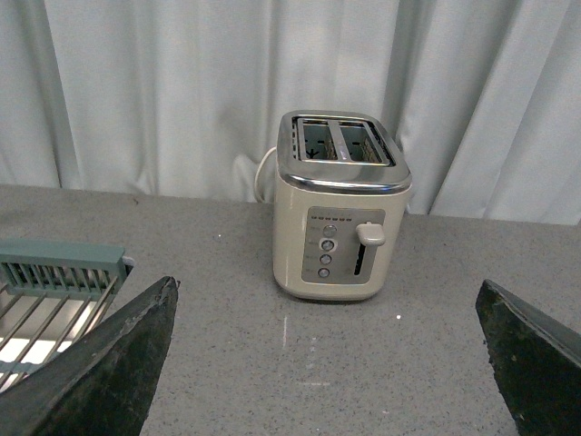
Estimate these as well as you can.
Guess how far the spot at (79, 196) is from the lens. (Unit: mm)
661 millimeters
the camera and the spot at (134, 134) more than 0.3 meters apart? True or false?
true
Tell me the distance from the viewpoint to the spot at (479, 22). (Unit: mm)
506 millimeters
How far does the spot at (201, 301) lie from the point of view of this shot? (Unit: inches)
18.3 inches
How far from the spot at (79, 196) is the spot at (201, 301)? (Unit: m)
0.367 meters
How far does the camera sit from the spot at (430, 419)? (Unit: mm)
356 millimeters
